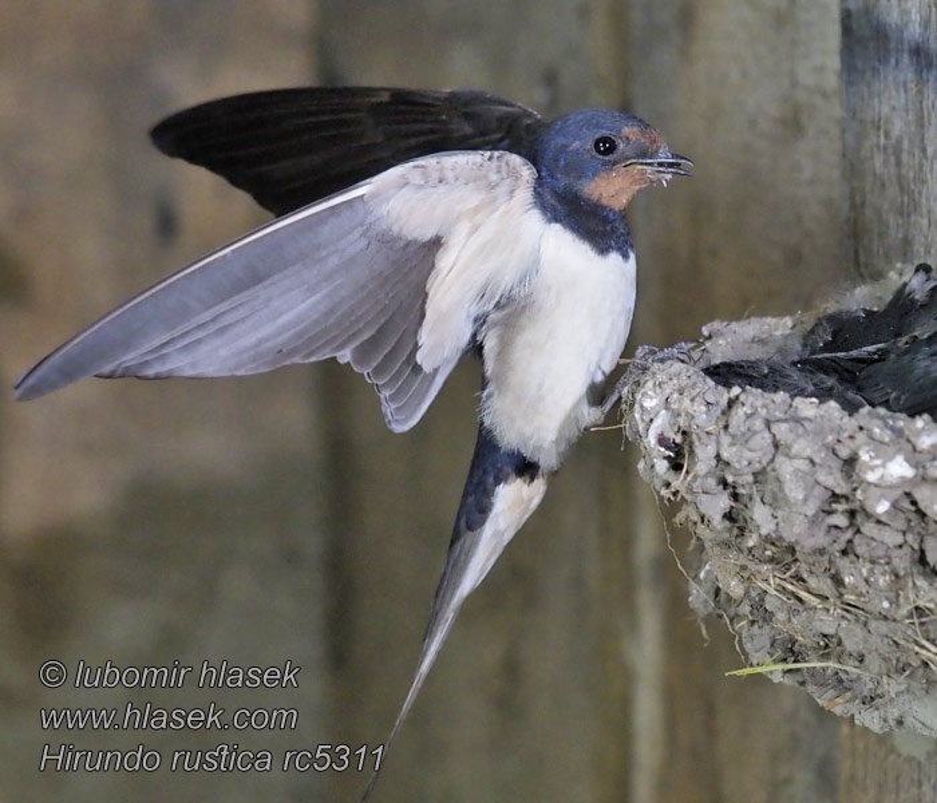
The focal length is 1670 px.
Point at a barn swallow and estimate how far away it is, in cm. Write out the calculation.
Position in the image: (407, 276)
Opposite edges: (27, 372), (632, 297)
Apparent size = sqrt((632 - 27)^2 + (372 - 297)^2) = 610 px
True size: about 13.3 cm
Distance = focal length * true size / apparent size = 1670 * 13.3 / 610 = 36.4 cm
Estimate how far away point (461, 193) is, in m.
0.342
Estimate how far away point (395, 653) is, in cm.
48.6
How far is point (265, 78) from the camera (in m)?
0.448
